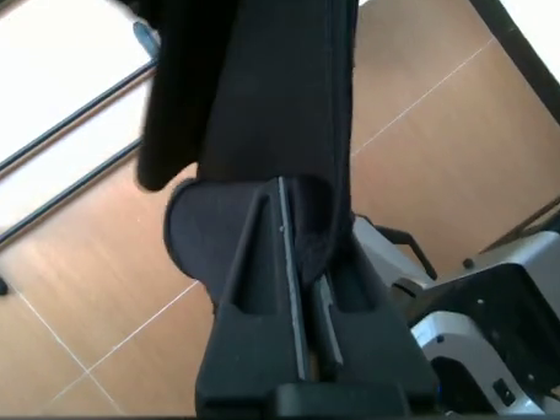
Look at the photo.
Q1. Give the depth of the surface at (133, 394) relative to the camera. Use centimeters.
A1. About 118.1 cm

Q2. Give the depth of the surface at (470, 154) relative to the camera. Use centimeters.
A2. About 135.9 cm

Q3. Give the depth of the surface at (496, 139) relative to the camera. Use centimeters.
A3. About 137.4 cm

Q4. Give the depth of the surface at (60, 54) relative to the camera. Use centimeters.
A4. About 109.3 cm

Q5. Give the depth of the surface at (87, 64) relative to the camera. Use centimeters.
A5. About 111.1 cm

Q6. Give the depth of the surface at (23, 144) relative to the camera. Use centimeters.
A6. About 108.0 cm

